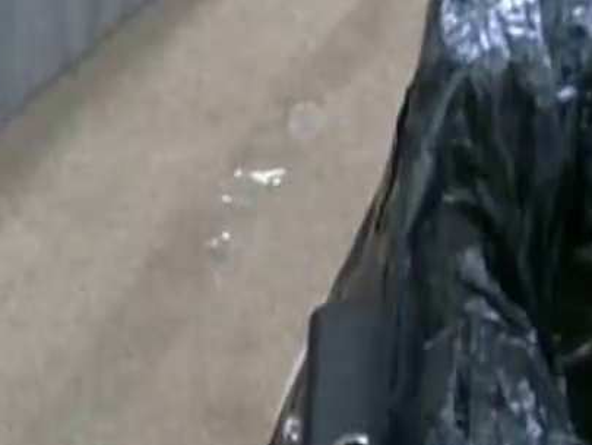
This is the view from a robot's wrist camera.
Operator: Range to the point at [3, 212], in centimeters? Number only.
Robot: 56.0
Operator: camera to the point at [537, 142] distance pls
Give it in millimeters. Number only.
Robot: 124
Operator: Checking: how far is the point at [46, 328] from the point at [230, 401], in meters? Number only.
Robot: 0.135
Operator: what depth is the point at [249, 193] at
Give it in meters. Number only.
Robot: 0.610
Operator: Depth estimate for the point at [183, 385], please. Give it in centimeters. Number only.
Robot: 50.4
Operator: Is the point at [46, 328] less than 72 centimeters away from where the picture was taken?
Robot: Yes.
